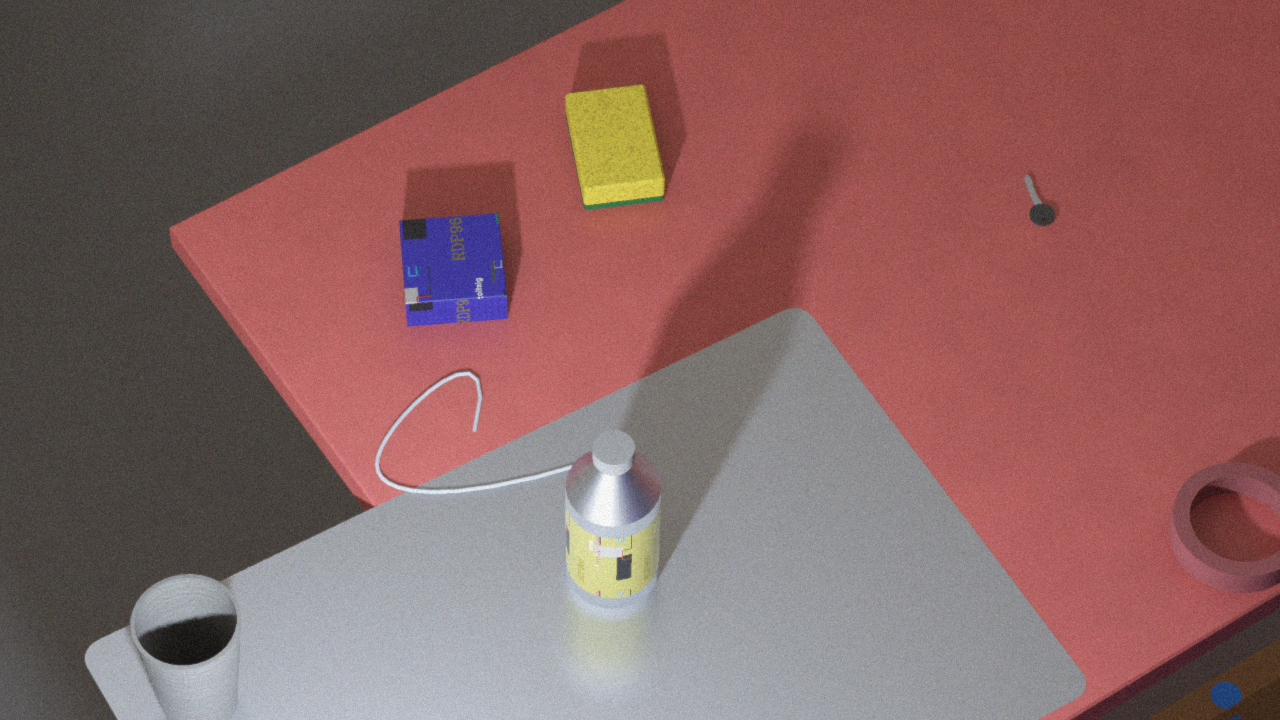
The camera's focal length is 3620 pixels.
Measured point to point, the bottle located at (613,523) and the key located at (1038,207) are 0.52 meters apart.
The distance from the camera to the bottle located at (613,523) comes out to 2.59 meters.
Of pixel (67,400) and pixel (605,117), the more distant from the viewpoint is pixel (67,400).
